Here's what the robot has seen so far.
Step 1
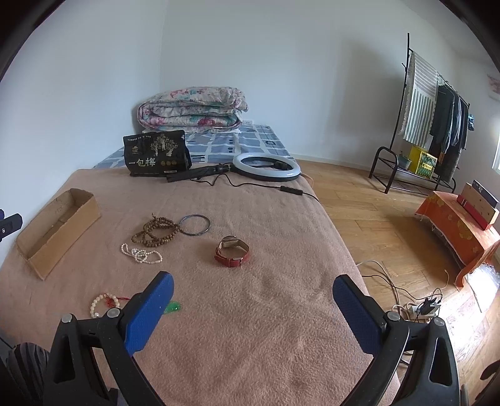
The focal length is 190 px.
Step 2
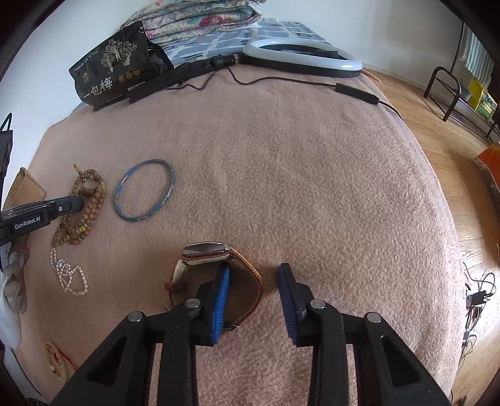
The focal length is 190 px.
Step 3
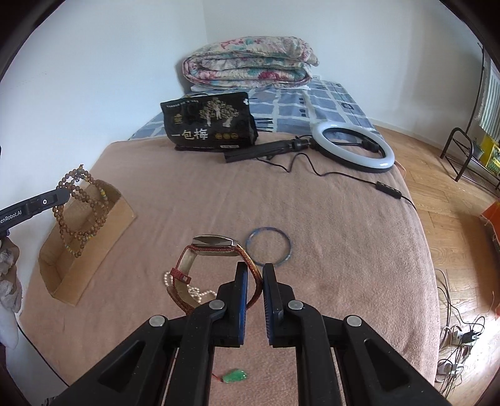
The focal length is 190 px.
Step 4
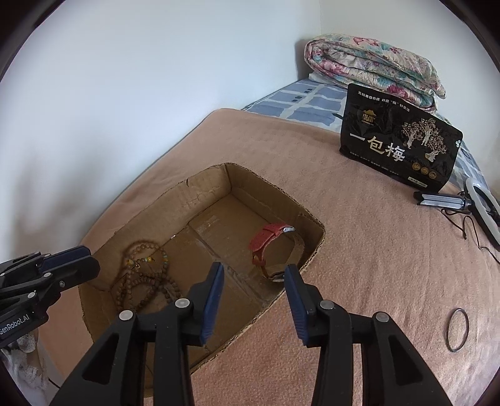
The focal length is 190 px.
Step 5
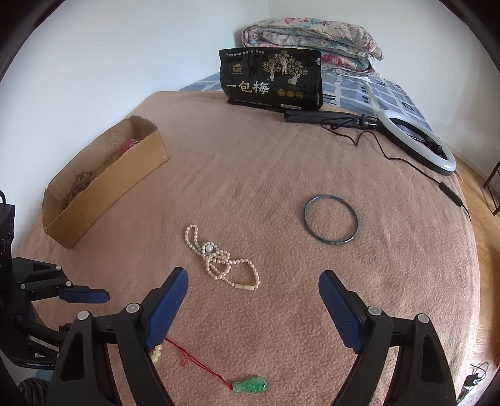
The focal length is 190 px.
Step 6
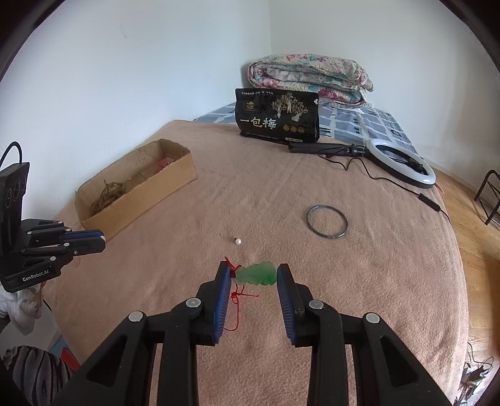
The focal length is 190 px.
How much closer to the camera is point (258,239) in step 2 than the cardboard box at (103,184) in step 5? 8.8 cm
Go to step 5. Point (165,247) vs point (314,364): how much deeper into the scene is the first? 7.8 cm
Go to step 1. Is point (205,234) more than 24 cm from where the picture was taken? Yes
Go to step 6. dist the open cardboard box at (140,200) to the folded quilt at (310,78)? 109.0 cm
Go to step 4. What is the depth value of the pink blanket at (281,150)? 36.2 cm
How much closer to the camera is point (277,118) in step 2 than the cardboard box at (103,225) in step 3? 8.3 cm
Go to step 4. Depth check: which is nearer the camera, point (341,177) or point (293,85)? Point (341,177)
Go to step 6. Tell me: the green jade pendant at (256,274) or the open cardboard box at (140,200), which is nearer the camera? The green jade pendant
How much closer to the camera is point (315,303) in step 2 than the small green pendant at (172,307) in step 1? 17.4 cm
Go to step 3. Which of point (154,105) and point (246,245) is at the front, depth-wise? Point (246,245)
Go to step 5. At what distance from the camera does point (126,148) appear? 23.6 cm
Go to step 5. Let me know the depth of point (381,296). 15.6 cm
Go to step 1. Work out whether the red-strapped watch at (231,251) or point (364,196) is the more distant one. Point (364,196)
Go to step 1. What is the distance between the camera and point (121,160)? 76.2 cm
